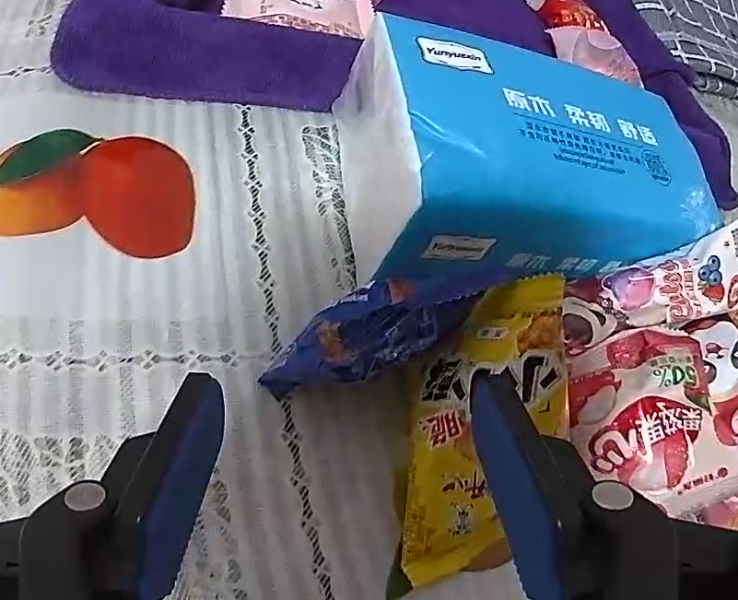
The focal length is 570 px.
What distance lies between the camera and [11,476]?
129 mm

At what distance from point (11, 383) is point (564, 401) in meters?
0.153

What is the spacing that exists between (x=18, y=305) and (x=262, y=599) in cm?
11.2

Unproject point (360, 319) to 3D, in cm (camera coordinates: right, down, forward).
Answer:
(-0.2, 0.5, 14.3)

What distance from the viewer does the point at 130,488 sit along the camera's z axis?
7.9 cm

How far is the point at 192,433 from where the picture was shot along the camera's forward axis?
0.097 meters

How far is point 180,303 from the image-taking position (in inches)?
6.77

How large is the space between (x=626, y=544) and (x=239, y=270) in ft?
0.486

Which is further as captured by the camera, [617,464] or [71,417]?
[617,464]

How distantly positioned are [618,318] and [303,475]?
0.397 ft

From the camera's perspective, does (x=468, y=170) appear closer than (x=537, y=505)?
No

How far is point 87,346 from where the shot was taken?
0.506 feet

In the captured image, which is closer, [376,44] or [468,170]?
[468,170]

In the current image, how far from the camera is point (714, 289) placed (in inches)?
7.54

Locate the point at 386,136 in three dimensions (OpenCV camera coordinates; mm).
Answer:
(6, -51, 174)

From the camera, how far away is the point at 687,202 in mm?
199

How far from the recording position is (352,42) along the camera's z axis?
204mm
